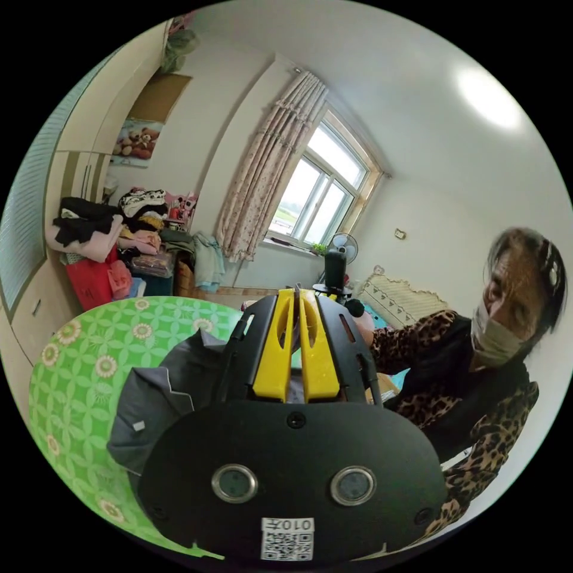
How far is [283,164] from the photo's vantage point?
4.778 feet

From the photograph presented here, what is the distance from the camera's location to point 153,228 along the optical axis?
3.294ft

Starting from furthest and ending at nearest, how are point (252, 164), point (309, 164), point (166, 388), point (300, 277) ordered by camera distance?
point (300, 277) → point (309, 164) → point (252, 164) → point (166, 388)

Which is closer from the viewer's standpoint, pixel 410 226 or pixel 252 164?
pixel 252 164

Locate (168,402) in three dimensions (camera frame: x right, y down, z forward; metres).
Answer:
(-0.279, 0.256, 0.278)

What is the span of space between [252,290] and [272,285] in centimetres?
34.6

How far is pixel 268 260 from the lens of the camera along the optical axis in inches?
90.73

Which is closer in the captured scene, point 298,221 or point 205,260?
point 205,260

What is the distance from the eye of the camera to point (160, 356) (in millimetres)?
375

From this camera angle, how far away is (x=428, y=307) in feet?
6.71

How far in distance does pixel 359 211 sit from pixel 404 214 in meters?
0.85

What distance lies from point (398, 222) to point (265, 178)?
241.9 centimetres

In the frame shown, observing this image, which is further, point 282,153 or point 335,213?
point 335,213

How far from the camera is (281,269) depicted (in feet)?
8.33

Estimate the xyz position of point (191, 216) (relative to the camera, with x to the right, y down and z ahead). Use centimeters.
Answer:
(-97.2, -75.3, 142.2)

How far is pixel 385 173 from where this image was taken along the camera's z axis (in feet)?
8.05

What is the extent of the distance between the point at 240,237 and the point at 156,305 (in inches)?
49.78

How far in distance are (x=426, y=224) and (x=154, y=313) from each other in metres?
3.39

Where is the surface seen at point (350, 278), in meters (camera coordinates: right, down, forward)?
(1.224, -0.270, 3.160)

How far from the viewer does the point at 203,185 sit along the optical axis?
131.3 cm

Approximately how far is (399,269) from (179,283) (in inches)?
122.92

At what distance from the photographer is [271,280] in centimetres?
255.1

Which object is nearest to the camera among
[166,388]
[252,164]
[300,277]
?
[166,388]
